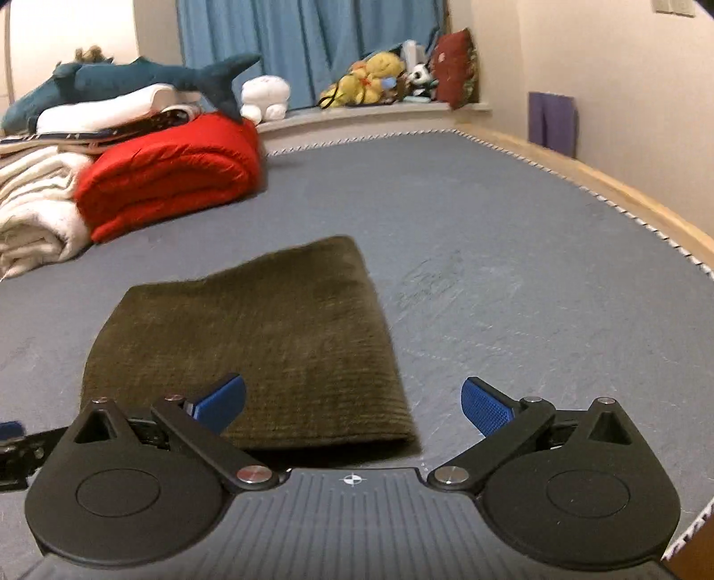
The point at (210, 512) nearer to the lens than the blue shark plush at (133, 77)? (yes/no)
Yes
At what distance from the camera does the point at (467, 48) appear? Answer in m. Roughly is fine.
Approximately 1.16 metres
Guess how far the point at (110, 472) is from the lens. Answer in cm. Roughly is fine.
Approximately 5 centimetres
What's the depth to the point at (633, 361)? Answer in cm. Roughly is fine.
Approximately 30 centimetres
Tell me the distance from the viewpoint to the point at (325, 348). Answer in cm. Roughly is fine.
Approximately 32 centimetres
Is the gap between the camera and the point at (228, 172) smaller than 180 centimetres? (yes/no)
Yes
